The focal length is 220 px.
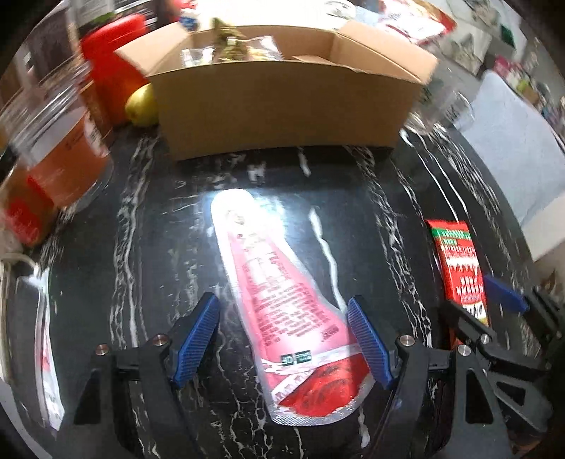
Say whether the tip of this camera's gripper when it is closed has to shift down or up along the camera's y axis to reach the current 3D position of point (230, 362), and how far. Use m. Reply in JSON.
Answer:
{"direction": "down", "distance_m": 0.035}

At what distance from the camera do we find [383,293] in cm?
13.0

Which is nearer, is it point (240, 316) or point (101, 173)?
point (240, 316)

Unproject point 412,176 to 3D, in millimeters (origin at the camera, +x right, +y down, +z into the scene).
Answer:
(134, -64, 187)

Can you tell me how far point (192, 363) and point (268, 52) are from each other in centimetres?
31.5

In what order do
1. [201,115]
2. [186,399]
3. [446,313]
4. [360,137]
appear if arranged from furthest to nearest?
1. [360,137]
2. [201,115]
3. [446,313]
4. [186,399]

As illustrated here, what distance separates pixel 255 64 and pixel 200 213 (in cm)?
11.2

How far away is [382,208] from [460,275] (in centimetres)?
8.9

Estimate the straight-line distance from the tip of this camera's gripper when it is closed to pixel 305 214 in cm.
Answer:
6.0

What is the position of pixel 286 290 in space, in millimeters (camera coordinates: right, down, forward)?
(3, 29, 118)

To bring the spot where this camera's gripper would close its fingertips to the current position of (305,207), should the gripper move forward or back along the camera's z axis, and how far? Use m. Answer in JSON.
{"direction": "forward", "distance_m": 0.027}

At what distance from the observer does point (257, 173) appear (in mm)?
170

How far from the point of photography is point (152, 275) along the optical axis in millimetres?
125

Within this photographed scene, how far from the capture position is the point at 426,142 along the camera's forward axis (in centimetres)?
22.7

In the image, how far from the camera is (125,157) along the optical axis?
0.18 m

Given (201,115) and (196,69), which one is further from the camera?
(201,115)

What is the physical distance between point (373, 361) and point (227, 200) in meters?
0.13

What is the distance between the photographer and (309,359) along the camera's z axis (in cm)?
10.1

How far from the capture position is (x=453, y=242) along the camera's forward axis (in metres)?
0.14

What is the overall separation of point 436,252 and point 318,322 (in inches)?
4.74

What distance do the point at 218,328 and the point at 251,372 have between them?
0.03 meters

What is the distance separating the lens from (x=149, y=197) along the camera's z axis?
0.503 ft

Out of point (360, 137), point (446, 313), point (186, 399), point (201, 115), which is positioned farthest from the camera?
point (360, 137)

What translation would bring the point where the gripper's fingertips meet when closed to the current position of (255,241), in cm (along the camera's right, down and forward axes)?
(-1.6, -3.3, 0.2)

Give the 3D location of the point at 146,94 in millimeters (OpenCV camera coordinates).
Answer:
(-147, -157, 161)

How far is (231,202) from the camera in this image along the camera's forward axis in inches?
5.81

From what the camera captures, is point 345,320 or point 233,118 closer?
point 345,320
